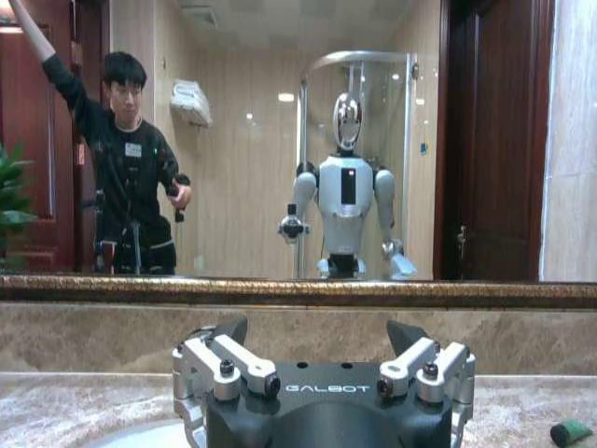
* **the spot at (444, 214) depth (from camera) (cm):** 192
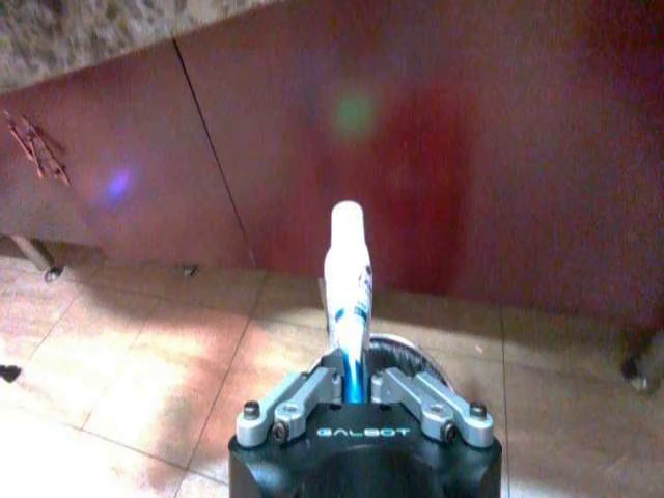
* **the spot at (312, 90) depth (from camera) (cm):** 45
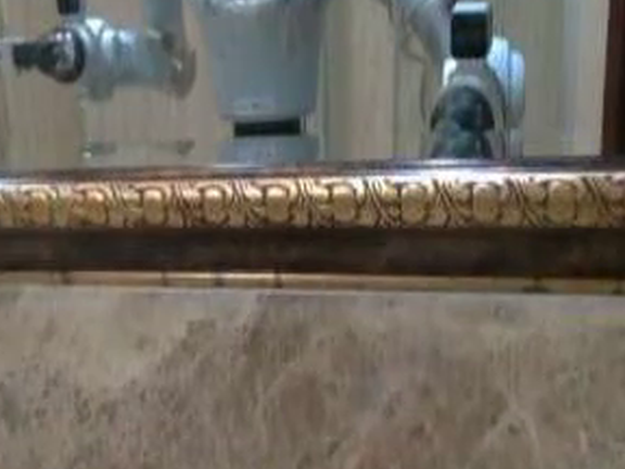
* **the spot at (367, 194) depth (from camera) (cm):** 41
